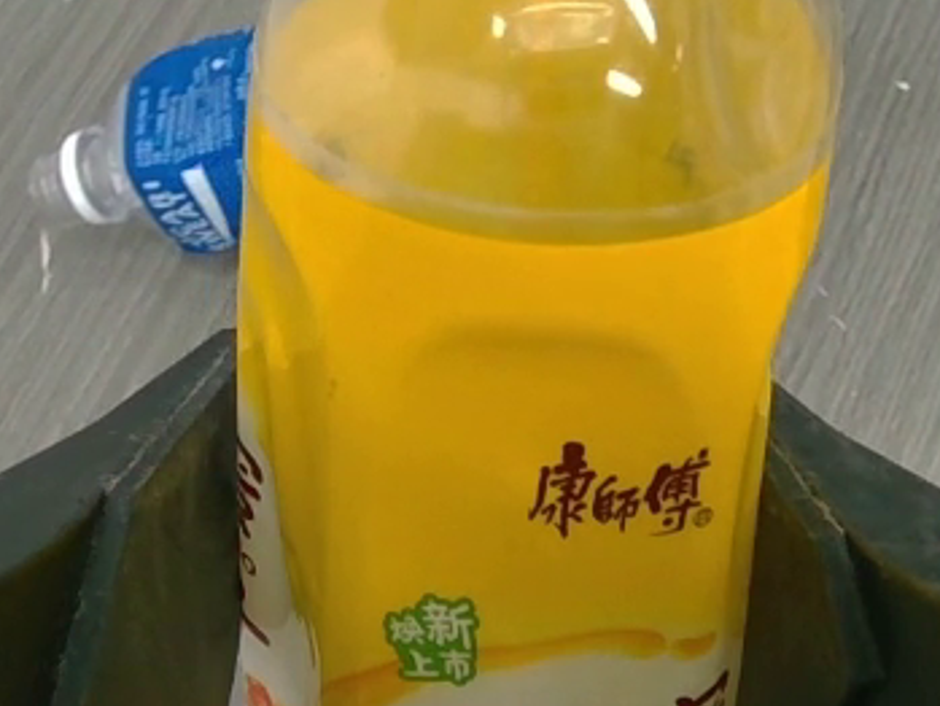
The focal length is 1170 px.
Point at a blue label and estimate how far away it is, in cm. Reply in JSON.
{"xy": [187, 90], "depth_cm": 35.4}
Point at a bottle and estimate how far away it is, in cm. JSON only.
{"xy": [553, 63], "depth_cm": 7.3}
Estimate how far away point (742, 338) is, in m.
0.08
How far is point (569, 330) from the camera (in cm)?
7.6
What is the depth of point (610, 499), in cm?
8.2
